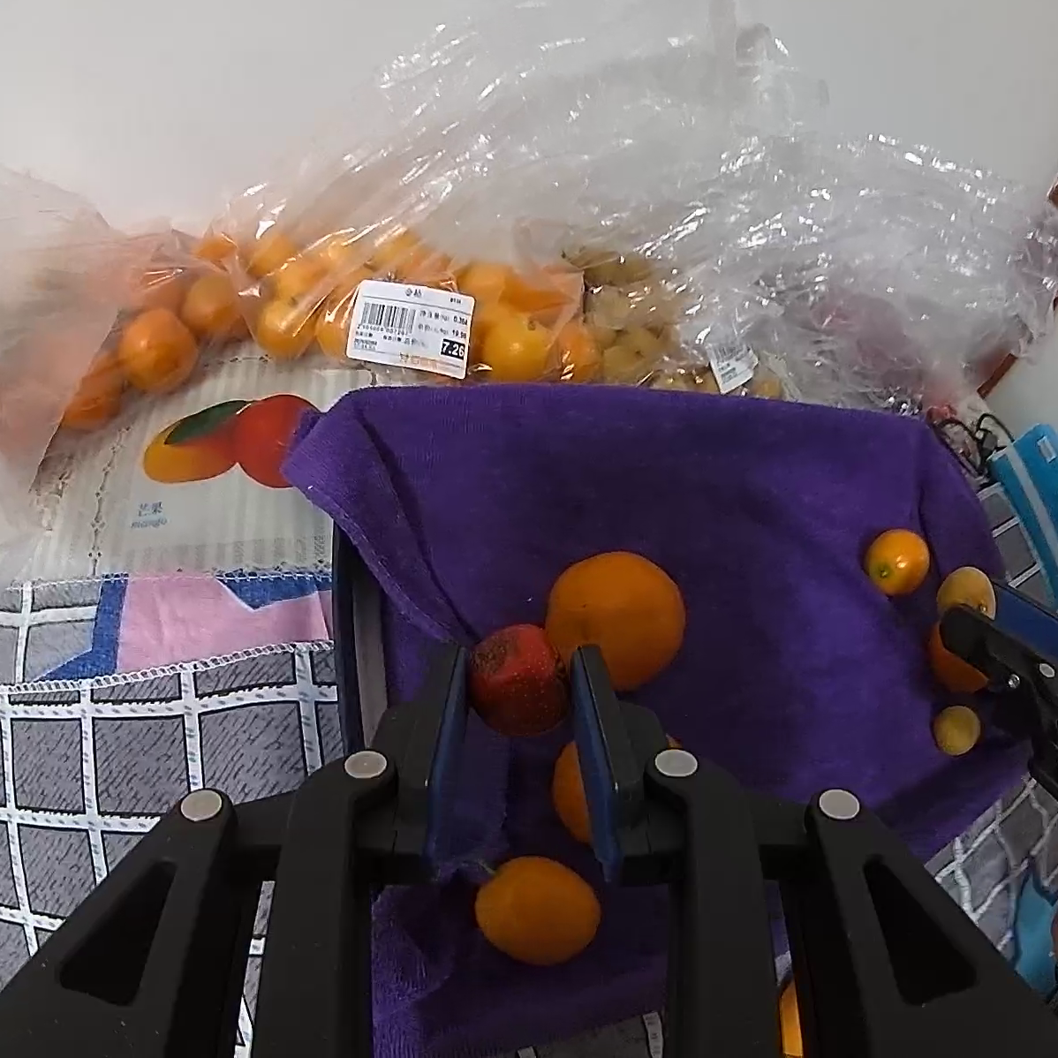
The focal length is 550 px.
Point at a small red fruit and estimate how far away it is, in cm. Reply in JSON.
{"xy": [518, 692], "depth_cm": 10.8}
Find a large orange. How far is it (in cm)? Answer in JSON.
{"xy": [616, 601], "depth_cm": 15.3}
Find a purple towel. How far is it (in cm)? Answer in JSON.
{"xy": [798, 681], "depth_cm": 19.1}
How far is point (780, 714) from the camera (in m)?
0.182
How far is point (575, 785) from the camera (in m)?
0.135
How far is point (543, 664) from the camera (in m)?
0.111
